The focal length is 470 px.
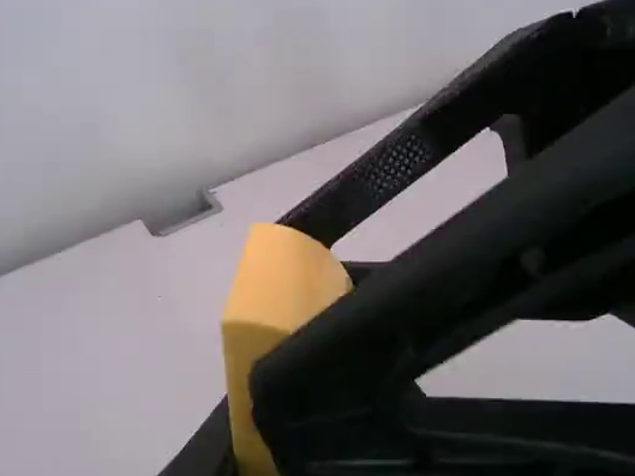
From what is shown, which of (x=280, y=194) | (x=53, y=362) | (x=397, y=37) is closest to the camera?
(x=53, y=362)

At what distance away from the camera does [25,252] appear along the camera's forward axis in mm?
393

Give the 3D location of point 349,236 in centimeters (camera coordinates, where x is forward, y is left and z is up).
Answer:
(41.1, -2.8, 0.1)

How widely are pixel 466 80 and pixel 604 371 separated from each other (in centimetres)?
32.4

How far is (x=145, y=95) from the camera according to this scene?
0.372 m

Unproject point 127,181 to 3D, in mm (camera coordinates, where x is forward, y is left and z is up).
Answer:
(411, 167, 50)

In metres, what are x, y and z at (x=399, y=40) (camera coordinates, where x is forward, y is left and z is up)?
(0.505, -0.089, 0.217)

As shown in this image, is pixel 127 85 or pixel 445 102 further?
pixel 127 85

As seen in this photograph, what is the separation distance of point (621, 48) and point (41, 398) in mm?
346

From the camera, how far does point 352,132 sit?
52.2 centimetres

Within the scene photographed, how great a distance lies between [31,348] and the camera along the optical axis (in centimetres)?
32.4

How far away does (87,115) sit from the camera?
354mm

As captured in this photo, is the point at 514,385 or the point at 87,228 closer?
the point at 514,385

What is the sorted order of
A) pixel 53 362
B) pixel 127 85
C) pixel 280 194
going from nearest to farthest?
pixel 53 362, pixel 127 85, pixel 280 194

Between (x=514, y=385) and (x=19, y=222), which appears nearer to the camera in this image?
(x=514, y=385)

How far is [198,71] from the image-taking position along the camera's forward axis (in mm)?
387

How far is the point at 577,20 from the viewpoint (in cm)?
8.9

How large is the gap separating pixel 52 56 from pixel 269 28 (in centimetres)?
17.4

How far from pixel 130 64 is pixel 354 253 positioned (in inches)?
9.06

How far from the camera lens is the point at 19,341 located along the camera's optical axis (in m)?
0.328

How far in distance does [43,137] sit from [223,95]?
14.9 cm

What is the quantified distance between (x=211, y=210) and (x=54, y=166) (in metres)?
0.129

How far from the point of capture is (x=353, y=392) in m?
0.051
